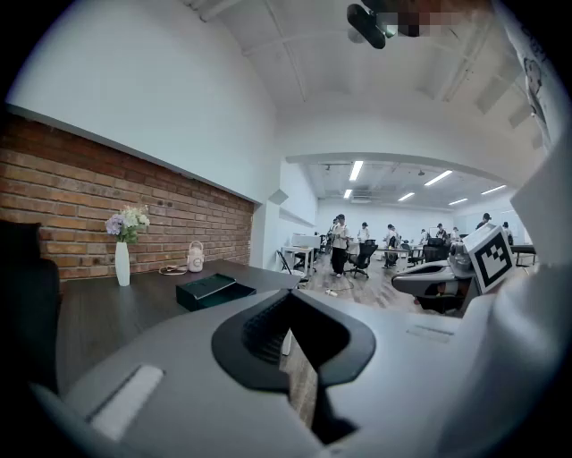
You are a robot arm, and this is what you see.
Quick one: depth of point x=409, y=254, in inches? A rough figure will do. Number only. 135
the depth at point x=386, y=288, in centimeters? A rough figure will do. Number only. 236
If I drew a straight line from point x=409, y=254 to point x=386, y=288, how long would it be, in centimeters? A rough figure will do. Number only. 215
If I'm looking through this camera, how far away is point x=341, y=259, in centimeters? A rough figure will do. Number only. 329
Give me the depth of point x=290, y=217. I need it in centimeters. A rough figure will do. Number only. 320
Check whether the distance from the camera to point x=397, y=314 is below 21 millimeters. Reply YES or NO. NO.
